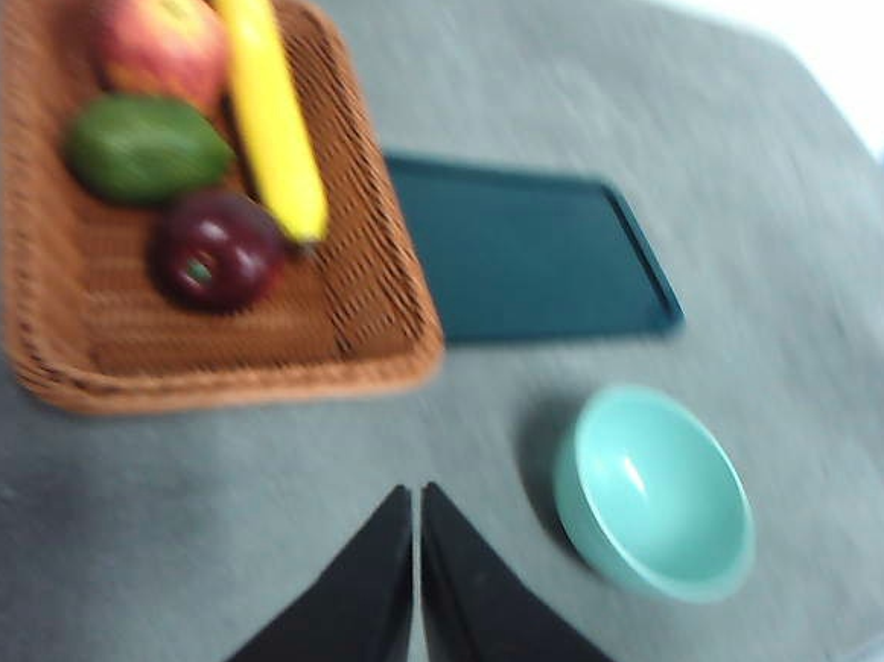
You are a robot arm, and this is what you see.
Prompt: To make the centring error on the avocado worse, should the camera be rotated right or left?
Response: Right

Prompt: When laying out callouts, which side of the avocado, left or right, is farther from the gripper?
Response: Left

